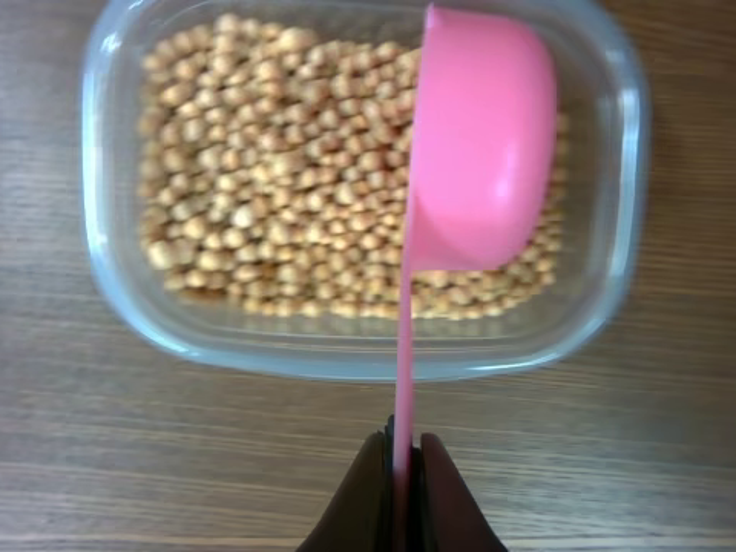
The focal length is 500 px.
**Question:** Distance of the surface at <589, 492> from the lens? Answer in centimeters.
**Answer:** That's 23 cm.

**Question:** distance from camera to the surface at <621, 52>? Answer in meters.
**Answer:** The surface at <621, 52> sits about 0.14 m away.

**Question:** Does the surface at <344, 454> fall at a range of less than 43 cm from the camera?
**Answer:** yes

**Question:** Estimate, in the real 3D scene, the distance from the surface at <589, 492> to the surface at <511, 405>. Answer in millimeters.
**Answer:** It's about 61 mm.

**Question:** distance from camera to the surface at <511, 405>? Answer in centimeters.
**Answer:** Roughly 23 cm.

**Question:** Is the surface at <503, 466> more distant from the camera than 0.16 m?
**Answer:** yes

